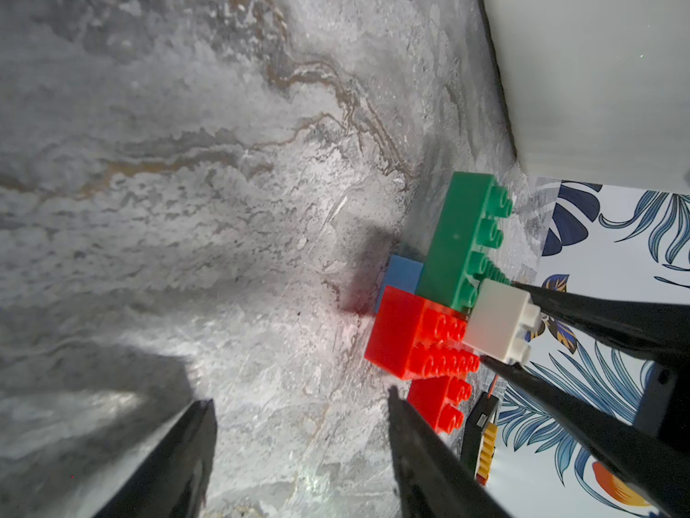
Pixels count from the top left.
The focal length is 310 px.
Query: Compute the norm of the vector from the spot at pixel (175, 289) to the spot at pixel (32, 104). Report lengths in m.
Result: The spot at pixel (175, 289) and the spot at pixel (32, 104) are 0.050 m apart.
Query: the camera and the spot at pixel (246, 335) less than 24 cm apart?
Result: yes
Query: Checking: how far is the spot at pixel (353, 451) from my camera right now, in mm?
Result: The distance between the lens and the spot at pixel (353, 451) is 198 mm.
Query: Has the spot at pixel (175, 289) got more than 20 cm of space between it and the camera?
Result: no
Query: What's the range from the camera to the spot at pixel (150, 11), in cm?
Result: The camera is separated from the spot at pixel (150, 11) by 6.4 cm.
